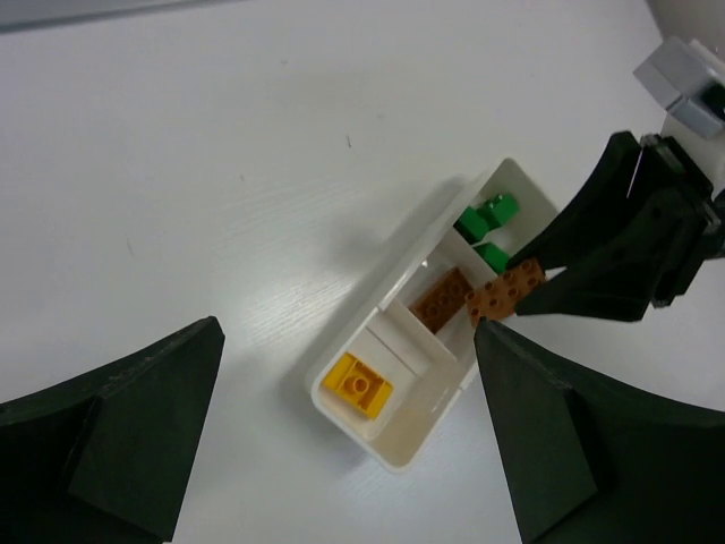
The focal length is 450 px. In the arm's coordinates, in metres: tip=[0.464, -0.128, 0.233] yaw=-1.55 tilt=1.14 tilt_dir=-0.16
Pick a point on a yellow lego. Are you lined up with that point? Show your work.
Yellow lego: at (351, 379)
Where the gripper would land if it went straight down: (255, 357)
Error right in the picture ≈ 0.073 m
Error up in the picture ≈ -0.017 m
Picture right, in the arm's axes = (cos(yaw), sin(yaw)) = (cos(-1.55), sin(-1.55)) = (0.021, -1.000)
Picture up, in the arm's axes = (-sin(yaw), cos(yaw)) = (1.000, 0.021)
Move = error right × picture right + error up × picture up = 0.073 × (0.021, -1.000) + (-0.017) × (1.000, 0.021) = (-0.015, -0.073) m
Target = tip + move = (0.464, -0.128) + (-0.015, -0.073) = (0.449, -0.201) m
Length of the move = √((-0.015)² + (-0.073)²) = 0.075 m
Lined up (within 0.02 m)? 0.075 ≥ 0.02, so no
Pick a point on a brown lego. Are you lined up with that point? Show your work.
Brown lego: at (444, 299)
Where the gripper would land if it went straight down: (255, 357)
Error right in the picture ≈ 0.165 m
Error up in the picture ≈ 0.054 m
Picture right, in the arm's axes = (cos(yaw), sin(yaw)) = (cos(-1.55), sin(-1.55)) = (0.021, -1.000)
Picture up, in the arm's axes = (-sin(yaw), cos(yaw)) = (1.000, 0.021)
Move = error right × picture right + error up × picture up = 0.165 × (0.021, -1.000) + 0.054 × (1.000, 0.021) = (0.057, -0.164) m
Target = tip + move = (0.464, -0.128) + (0.057, -0.164) = (0.521, -0.292) m
Length of the move = √(0.057² + (-0.164)²) = 0.174 m
Lined up (within 0.02 m)? 0.174 ≥ 0.02, so no
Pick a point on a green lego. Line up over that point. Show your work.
Green lego: at (500, 209)
Where the gripper would land if it went straight down: (255, 357)
Error right in the picture ≈ 0.215 m
Error up in the picture ≈ 0.140 m
Picture right, in the arm's axes = (cos(yaw), sin(yaw)) = (cos(-1.55), sin(-1.55)) = (0.021, -1.000)
Picture up, in the arm's axes = (-sin(yaw), cos(yaw)) = (1.000, 0.021)
Move = error right × picture right + error up × picture up = 0.215 × (0.021, -1.000) + 0.140 × (1.000, 0.021) = (0.145, -0.212) m
Target = tip + move = (0.464, -0.128) + (0.145, -0.212) = (0.609, -0.340) m
Length of the move = √(0.145² + (-0.212)²) = 0.257 m
Lined up to begin with (within 0.02 m)? 0.257 ≥ 0.02, so no
